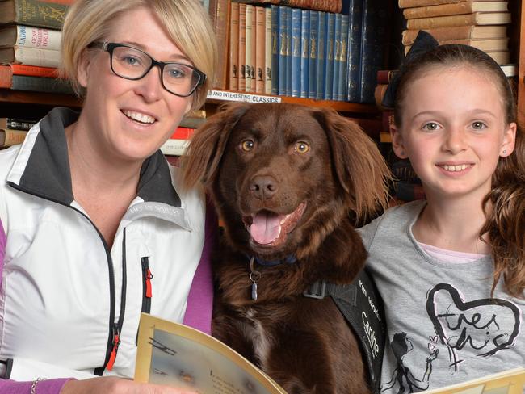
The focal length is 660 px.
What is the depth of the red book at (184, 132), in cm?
273.5
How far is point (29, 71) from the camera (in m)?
2.28
